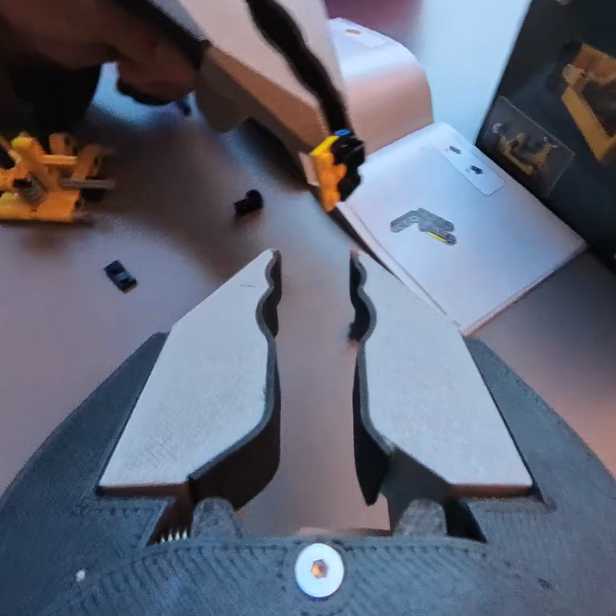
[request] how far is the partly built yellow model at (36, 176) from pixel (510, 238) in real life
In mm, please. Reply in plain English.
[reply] Roughly 250 millimeters.
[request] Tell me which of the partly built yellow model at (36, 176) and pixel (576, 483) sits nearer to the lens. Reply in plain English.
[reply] Pretty sure it's pixel (576, 483).
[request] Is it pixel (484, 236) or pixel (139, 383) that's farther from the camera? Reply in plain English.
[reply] Pixel (484, 236) lies farther out.
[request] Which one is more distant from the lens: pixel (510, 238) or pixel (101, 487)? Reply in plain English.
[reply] The more distant is pixel (510, 238).
